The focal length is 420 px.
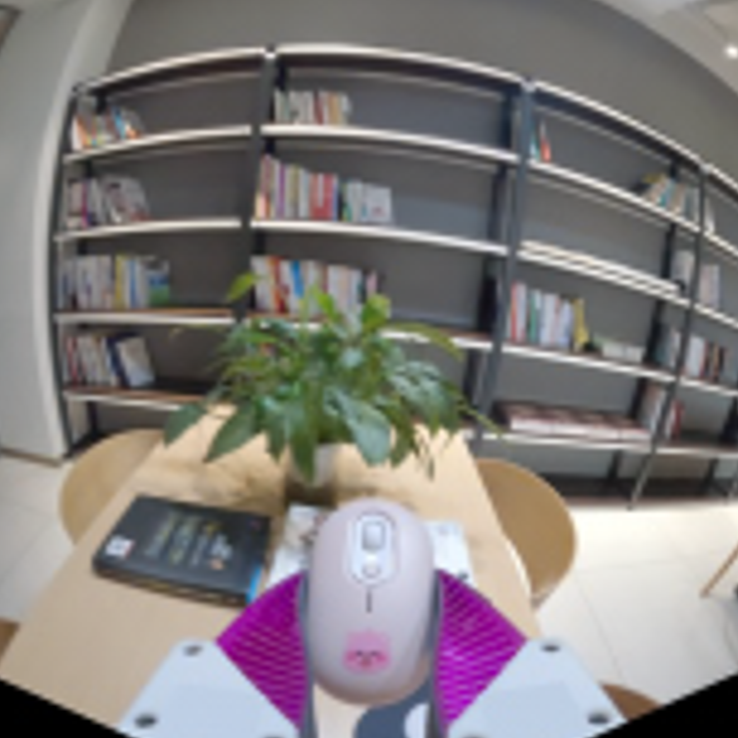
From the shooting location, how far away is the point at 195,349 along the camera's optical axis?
7.131ft

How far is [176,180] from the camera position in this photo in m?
1.884

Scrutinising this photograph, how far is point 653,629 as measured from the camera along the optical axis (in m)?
1.210

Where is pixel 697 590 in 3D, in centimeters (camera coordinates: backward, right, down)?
(-138.6, 168.2, 105.3)

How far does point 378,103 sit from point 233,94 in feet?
2.477

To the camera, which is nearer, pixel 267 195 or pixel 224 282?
pixel 267 195

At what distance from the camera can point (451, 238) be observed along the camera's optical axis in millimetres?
1692

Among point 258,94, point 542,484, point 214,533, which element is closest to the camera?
point 214,533

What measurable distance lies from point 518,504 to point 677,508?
219.7 cm

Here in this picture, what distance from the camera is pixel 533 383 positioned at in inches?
88.28

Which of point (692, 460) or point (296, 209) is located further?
point (692, 460)

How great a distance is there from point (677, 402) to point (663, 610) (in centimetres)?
128.2

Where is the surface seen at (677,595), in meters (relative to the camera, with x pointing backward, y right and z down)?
(-1.380, 1.513, 1.036)

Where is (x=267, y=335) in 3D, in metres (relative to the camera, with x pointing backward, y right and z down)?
(-0.628, -0.153, -0.053)

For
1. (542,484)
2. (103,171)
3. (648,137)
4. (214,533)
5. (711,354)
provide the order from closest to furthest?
(214,533) → (542,484) → (648,137) → (103,171) → (711,354)

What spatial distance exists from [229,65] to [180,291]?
1260mm

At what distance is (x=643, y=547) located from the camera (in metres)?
1.766

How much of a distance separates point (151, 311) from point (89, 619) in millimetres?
1746

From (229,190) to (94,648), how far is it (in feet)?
6.681

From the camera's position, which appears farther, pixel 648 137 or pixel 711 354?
pixel 711 354

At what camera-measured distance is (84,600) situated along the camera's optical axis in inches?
15.99

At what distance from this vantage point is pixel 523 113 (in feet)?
4.962

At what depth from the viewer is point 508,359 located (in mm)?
2199
